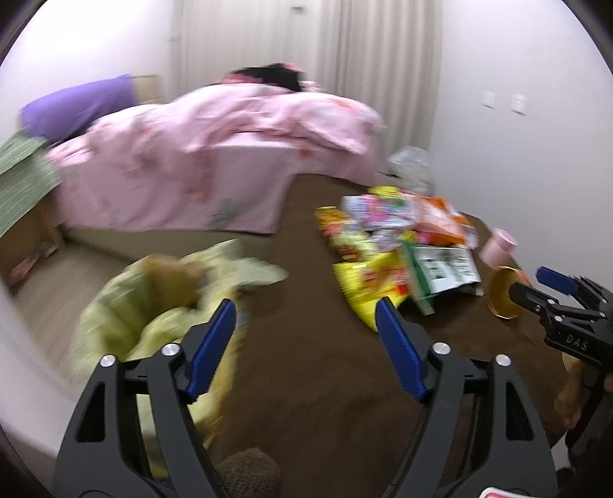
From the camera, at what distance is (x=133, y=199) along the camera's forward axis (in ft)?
2.245

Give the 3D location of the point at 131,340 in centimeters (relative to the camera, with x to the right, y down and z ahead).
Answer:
(-23.3, 13.1, 23.8)

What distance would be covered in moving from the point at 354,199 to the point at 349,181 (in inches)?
7.31

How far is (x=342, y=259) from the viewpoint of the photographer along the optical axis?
295 mm

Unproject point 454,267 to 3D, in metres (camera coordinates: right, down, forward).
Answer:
(0.185, 0.028, 0.246)

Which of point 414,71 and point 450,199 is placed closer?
point 450,199

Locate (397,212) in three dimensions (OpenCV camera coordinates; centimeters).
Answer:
(14.0, -4.8, 32.7)

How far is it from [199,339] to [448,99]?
83.03 inches

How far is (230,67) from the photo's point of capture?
1.833m

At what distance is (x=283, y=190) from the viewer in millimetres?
586

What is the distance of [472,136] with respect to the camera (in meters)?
1.054

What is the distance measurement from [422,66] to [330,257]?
2.345 meters

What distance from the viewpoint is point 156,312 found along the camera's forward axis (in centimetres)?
27.2

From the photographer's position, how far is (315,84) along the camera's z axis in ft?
5.184

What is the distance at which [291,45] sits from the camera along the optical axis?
64.59 inches

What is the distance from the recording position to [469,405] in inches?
5.58

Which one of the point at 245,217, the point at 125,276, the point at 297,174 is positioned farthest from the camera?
the point at 245,217

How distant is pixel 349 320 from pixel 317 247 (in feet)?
0.379

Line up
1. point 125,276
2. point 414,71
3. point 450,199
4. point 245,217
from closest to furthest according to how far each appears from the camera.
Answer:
point 125,276, point 245,217, point 450,199, point 414,71

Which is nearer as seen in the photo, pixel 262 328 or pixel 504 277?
pixel 262 328

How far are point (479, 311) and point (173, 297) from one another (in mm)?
406

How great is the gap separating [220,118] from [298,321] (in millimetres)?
570

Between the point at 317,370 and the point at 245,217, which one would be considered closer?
the point at 317,370
